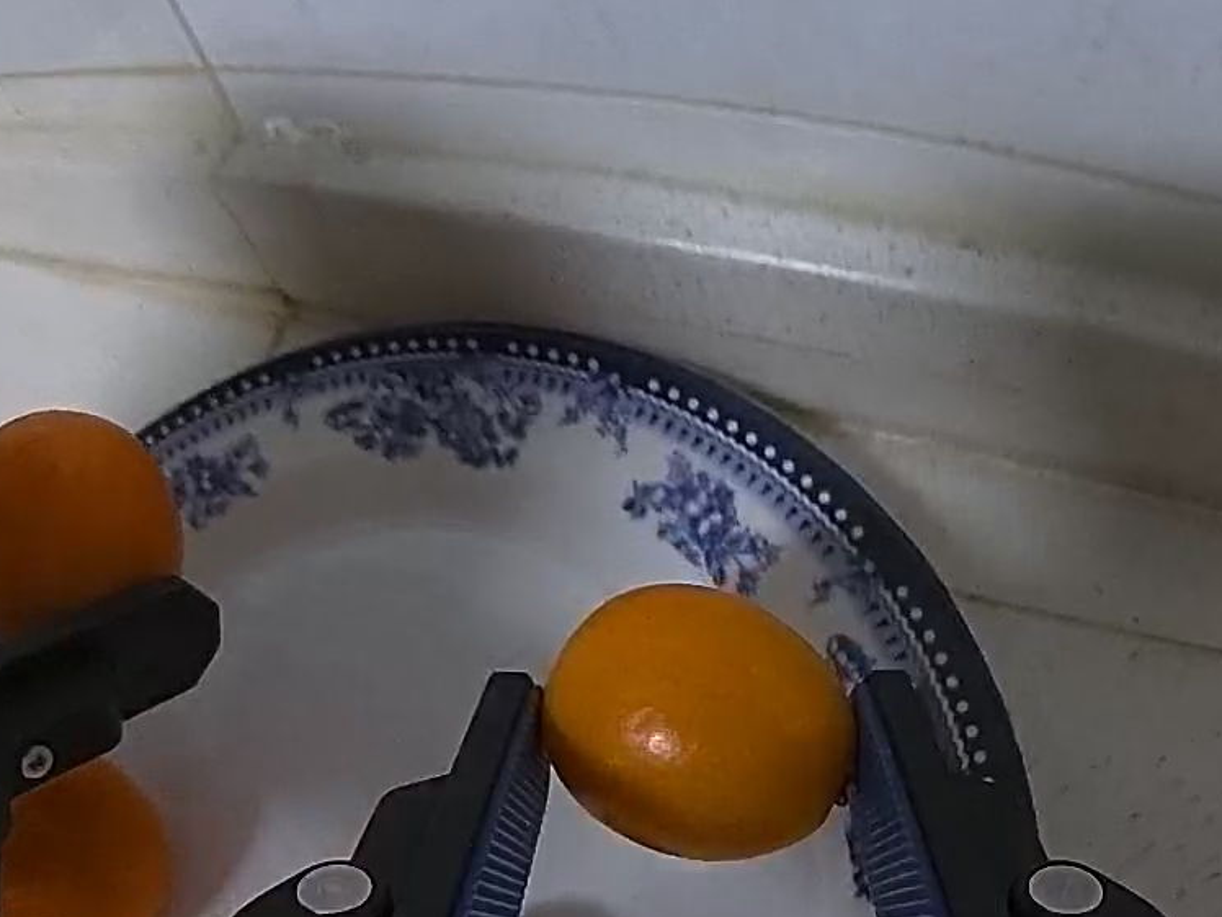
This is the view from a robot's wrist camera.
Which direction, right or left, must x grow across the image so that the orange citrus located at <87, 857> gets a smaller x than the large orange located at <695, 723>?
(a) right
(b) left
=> a
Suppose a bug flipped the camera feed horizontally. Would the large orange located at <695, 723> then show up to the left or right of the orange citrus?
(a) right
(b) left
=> b
